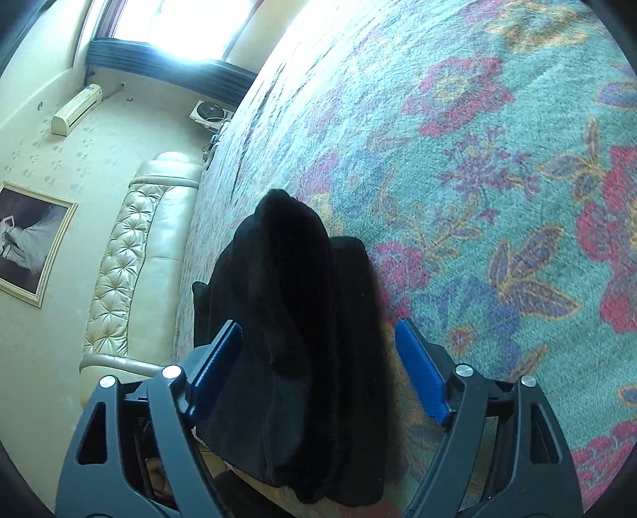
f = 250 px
- camera-to-point at (216, 201) distance (cm): 74.9
- camera range to the point at (178, 221) (cm): 142.7
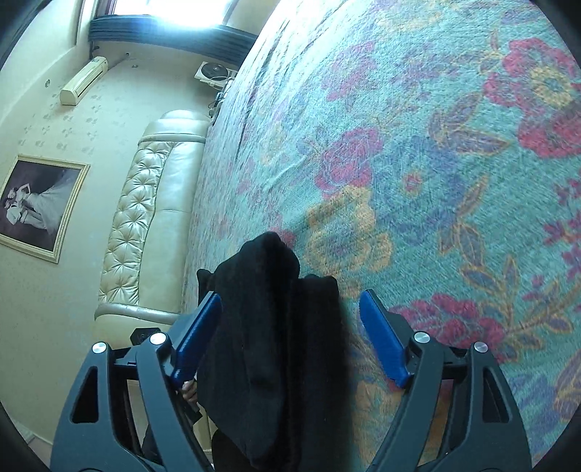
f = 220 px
- camera-to-point at (468, 198) distance (cm): 7.8
- camera range to the point at (223, 152) (cm): 72.6
